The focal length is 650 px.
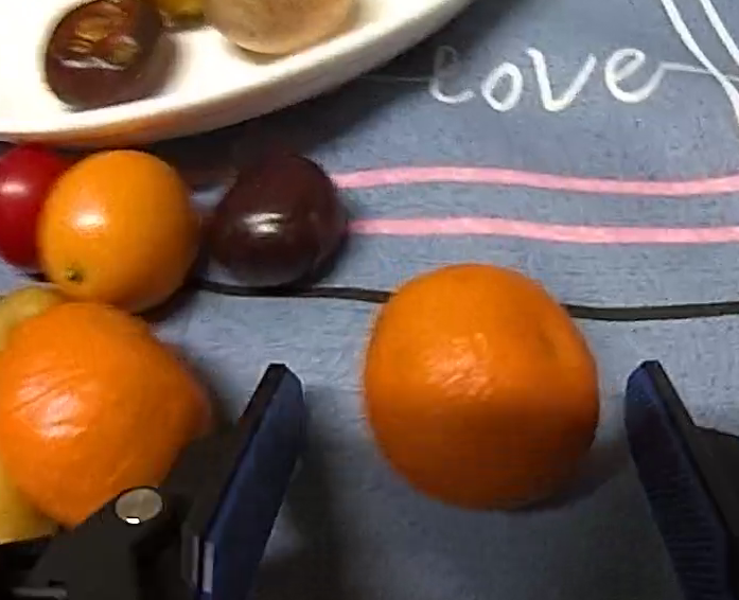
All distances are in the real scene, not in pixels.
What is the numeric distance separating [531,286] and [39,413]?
3.48 inches

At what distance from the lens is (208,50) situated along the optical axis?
0.614 feet

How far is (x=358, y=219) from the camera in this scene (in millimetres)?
155

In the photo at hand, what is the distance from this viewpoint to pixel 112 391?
0.102 metres

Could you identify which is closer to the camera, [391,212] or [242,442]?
[242,442]

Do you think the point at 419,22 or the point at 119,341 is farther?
the point at 419,22

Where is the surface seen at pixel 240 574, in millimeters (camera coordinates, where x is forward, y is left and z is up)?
(85, 19, -38)

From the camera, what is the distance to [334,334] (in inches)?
5.59

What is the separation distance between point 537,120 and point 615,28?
0.048 meters

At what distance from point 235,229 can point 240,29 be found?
0.068m

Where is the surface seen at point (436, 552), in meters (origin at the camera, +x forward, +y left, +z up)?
(0.117, -0.011, -0.048)

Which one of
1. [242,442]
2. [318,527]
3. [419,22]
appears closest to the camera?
[242,442]

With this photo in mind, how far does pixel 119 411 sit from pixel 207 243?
0.210 ft

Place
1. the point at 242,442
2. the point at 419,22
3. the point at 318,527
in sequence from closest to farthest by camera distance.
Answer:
the point at 242,442
the point at 318,527
the point at 419,22

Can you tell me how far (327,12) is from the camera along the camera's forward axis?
0.167 metres

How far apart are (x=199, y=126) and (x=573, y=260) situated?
93 mm

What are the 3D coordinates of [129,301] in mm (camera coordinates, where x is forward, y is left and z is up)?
(136, 52, -1)

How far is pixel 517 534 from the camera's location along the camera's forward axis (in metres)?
0.117

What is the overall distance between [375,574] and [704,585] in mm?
63

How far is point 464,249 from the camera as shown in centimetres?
14.7

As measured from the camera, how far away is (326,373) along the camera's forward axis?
5.44 inches

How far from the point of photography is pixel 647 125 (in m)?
0.153

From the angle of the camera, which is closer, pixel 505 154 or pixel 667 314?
pixel 667 314
